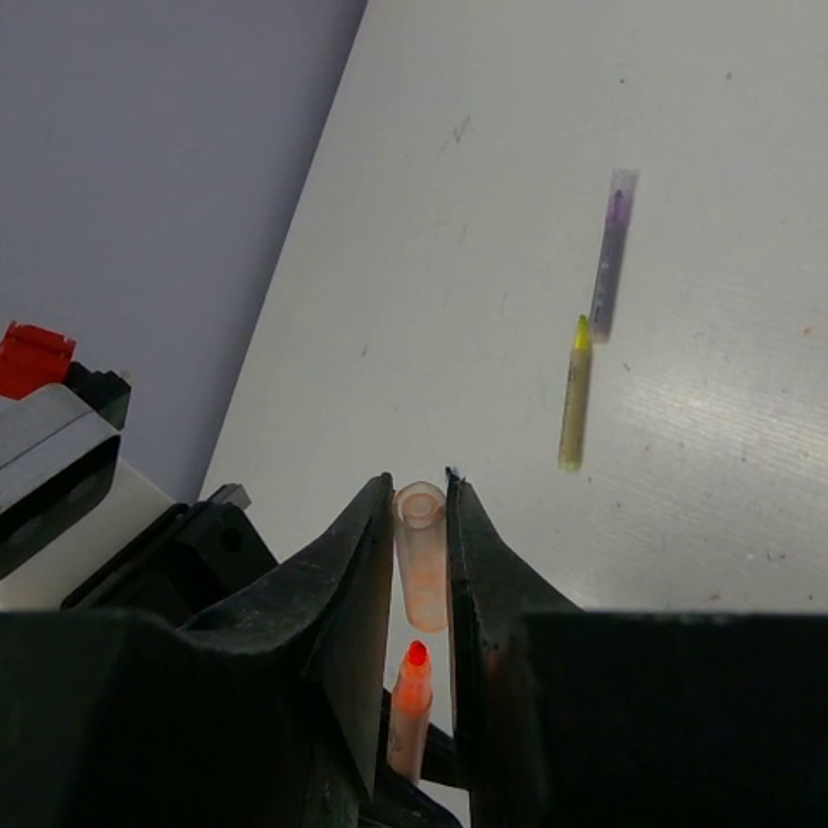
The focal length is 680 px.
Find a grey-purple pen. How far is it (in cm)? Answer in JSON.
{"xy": [621, 197], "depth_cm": 46.3}
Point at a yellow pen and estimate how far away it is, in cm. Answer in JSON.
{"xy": [571, 447], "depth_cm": 44.7}
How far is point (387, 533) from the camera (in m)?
0.128
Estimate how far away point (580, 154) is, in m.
0.499
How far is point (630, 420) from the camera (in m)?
0.424
